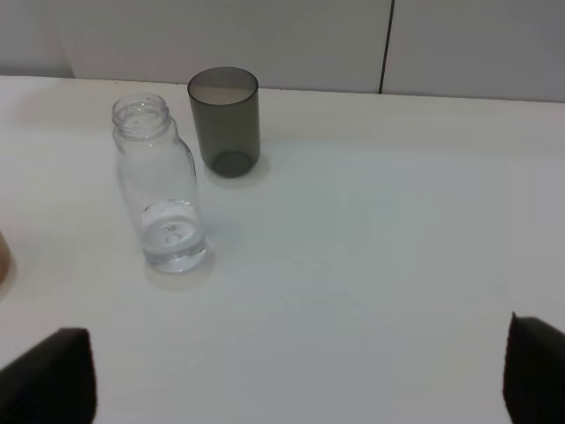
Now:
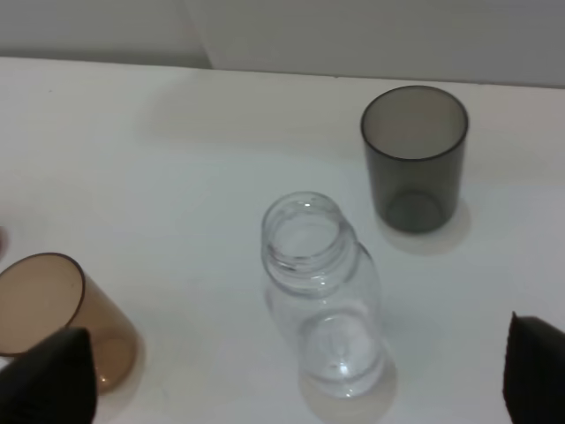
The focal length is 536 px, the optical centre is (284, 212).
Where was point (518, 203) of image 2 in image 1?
[302, 156]
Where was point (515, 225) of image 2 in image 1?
[299, 168]
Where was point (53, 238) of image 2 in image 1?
out of view
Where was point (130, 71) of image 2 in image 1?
out of view
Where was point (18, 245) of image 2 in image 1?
out of view
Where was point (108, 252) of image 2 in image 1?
out of view
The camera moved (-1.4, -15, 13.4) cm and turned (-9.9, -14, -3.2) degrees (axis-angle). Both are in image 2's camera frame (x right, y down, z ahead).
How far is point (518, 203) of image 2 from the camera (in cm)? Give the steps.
Match in image 1: (302, 156)
Lens distortion: small
Without the rotation = (302, 156) rotated by (9.9, 14, 3.2) degrees = (446, 60)
Parallax in y = 60 - 203 = -143 px
Pixels from centre = 60 - 212 = -152 px
Depth = (focal length · move down - pixels from centre · move ahead) / parallax = (536 · (-15) - (-152) · 13.4) / (-143) = (-8040 - (-2036.8)) / (-143) = -6003.2 / (-143) = 42.0 cm
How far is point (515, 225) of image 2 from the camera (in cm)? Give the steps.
Match in image 1: (299, 168)
Lens distortion: small
Without the rotation = (299, 168) rotated by (9.9, 14, 3.2) degrees = (442, 73)
Parallax in y = 73 - 225 = -152 px
Pixels from centre = 73 - 212 = -139 px
Depth = (focal length · move down - pixels from centre · move ahead) / parallax = (536 · (-15) - (-139) · 13.4) / (-152) = (-8040 - (-1862.6)) / (-152) = -6177.4 / (-152) = 40.6 cm
